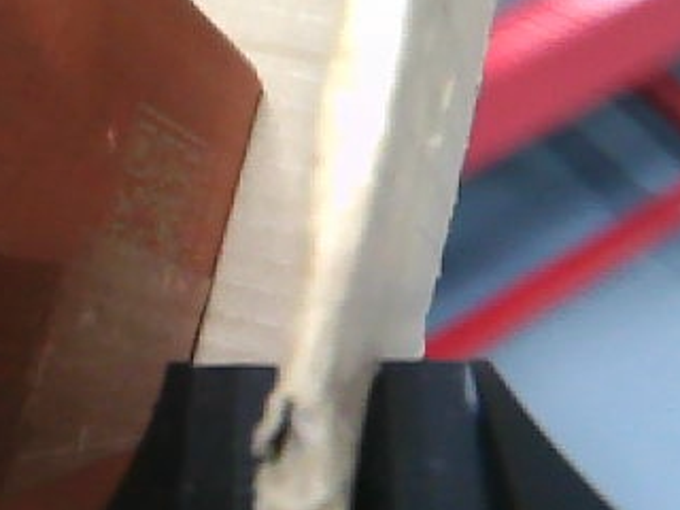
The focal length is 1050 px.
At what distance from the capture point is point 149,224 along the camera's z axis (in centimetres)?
18.1

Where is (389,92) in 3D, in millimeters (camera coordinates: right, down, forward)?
(5, -15, 96)

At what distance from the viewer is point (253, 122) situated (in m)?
0.26

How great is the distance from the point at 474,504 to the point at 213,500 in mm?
22

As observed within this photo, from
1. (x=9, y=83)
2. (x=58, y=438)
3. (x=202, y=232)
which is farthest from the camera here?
(x=202, y=232)

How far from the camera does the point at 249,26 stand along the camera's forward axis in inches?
10.62

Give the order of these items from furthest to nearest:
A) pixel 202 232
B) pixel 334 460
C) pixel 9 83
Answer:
pixel 202 232 → pixel 9 83 → pixel 334 460

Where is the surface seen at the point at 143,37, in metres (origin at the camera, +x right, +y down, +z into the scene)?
(-0.031, -0.034, 0.163)

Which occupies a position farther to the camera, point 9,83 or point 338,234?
point 9,83

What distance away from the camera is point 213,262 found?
9.49 inches

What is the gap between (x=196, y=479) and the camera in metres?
0.09

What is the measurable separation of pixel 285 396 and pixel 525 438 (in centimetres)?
2.2

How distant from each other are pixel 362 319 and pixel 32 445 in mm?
83

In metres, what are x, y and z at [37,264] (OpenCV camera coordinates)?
(-0.042, 0.001, 0.148)

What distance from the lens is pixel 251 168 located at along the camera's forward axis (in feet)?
0.84

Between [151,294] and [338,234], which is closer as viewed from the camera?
[338,234]

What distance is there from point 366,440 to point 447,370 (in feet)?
0.04

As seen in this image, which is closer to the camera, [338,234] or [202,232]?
[338,234]

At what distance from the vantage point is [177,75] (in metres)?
0.18

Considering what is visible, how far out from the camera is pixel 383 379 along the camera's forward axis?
103mm

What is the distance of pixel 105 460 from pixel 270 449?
11.0 cm

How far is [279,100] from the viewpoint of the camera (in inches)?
10.38

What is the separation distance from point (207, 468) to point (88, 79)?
77 mm
